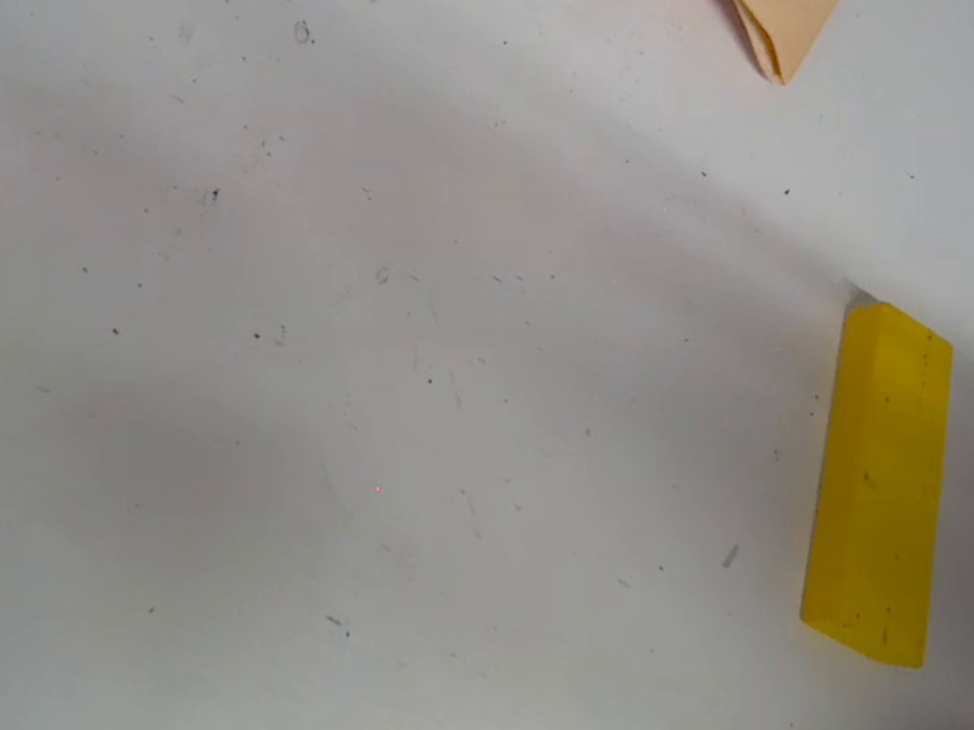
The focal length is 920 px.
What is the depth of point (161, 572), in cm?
18.4
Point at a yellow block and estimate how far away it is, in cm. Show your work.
Location: (888, 398)
Edge pixels: (861, 652), (894, 308)
Apparent size = √((894 - 861)² + (652 - 308)²) = 346 px
Physical size ≈ 9.2 cm
Depth = focal length × physical size / apparent size = 920 × 9.2 / 346 = 24.5 cm
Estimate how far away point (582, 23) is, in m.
0.266
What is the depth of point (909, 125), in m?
0.316
